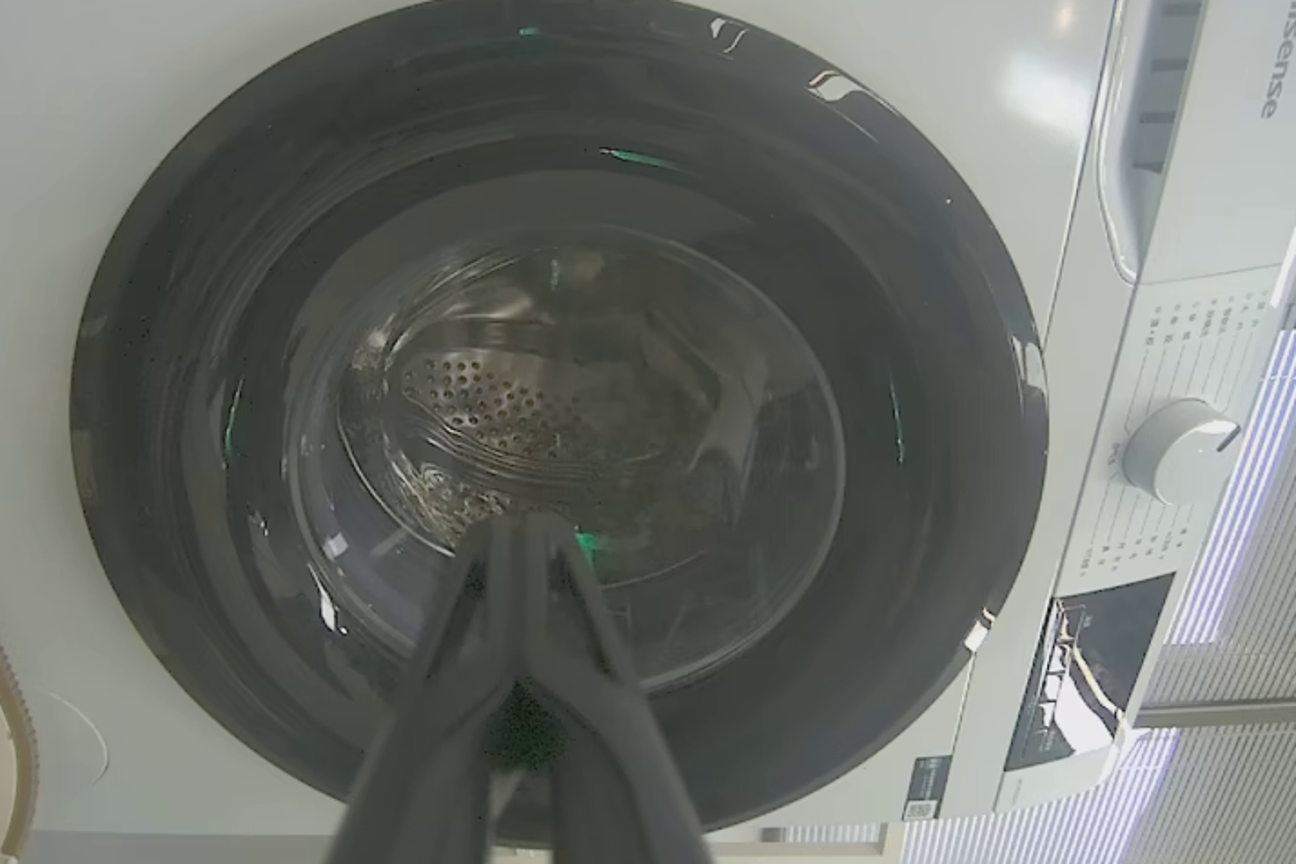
If your gaze crosses the photo side to side and lands on the door located at (561, 420) later than the word Hisense located at (1284, 49), which edge is it heading toward, left or right? -> left
If the word Hisense located at (1284, 49) started tipping sideways toward the door located at (561, 420), which side of the word Hisense located at (1284, 49), right or left as the camera sees it, would need a brace? -> left
Suppose a haze effect is added that grows stronger toward the top of the picture; which of the white dial located at (1178, 449) or the word Hisense located at (1284, 49) looks hazier? -> the word Hisense
